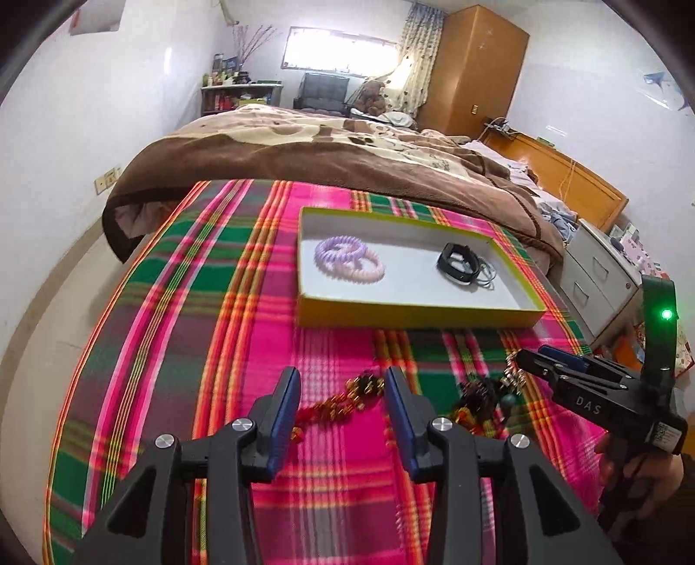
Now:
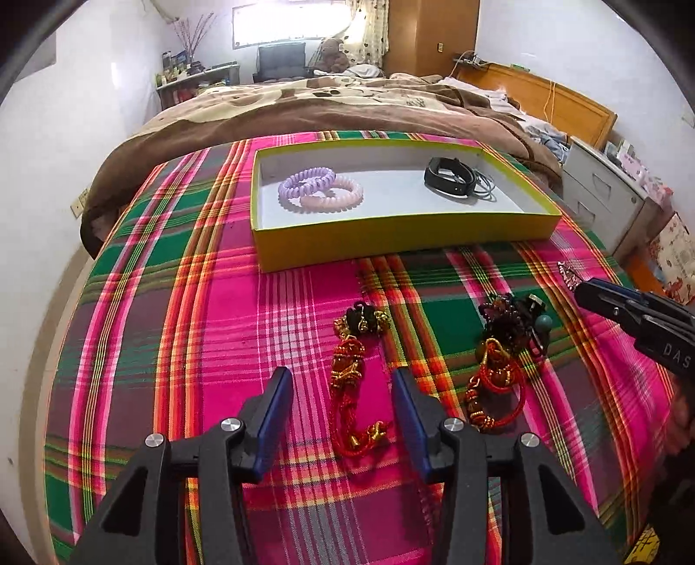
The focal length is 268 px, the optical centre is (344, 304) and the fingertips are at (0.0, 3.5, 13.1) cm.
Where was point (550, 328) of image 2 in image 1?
[512, 405]
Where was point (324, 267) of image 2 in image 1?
[347, 331]
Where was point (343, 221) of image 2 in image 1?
[369, 303]
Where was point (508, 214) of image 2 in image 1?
[500, 310]
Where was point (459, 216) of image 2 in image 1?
[458, 309]
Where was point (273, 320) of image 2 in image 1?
[304, 367]
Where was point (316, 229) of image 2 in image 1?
[348, 305]
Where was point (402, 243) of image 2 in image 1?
[410, 321]
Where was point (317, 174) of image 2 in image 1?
[350, 242]
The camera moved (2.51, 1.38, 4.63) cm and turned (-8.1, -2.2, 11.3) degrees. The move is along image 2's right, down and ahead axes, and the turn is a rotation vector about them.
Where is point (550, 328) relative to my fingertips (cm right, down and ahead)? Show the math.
Same point in image 1: (512, 405)
Lens distortion: large, but it mostly cancels out here
With the camera's turn undone = (512, 405) rotated by (8.1, 2.2, -11.3) degrees = (534, 331)
Disparity in x = 534 - 550 = -16 px
Pixels from centre = 534 - 344 = 190 px
Depth = (focal length × move right - pixels from centre × move ahead) / disparity = (268 × 2.51 - 190 × 4.63) / (-16) = (672.68 - 879.7) / (-16) = -207.02 / (-16) = 12.9 cm
Right of the camera ≈ 12.7 cm
Down from the camera ≈ 1.5 cm
From the fingertips = (right, down, depth) - fingertips = (12.7, 1.5, 12.9) - (0.0, 3.5, 13.1) = (12.7, -2.0, -0.2) cm
Would closing now pinch that exact spot? no
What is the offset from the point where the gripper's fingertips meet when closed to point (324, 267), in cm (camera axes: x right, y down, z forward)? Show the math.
Same point in image 1: (347, 331)
Lens distortion: small
With the camera's turn undone = (347, 331) rotated by (8.1, 2.2, -11.3) degrees = (359, 291)
Disparity in x = 359 - 324 = 35 px
Pixels from centre = 359 - 344 = 15 px
Depth = (focal length × move right - pixels from centre × move ahead) / disparity = (268 × 2.51 - 15 × 4.63) / 35 = (672.68 - 69.45) / 35 = 603.23 / 35 = 17.2 cm
Right of the camera = (x - centre x) × depth / focal length = (324 - 344) × 17.2 / 268 = -1.3 cm
Down from the camera = (y - centre y) × depth / focal length = (267 - 304) × 17.2 / 268 = -2.4 cm
From the fingertips = (right, down, depth) - fingertips = (-1.3, -2.4, 17.2) - (0.0, 3.5, 13.1) = (-1.3, -5.9, 4.1) cm
Would closing now pinch that exact spot? no
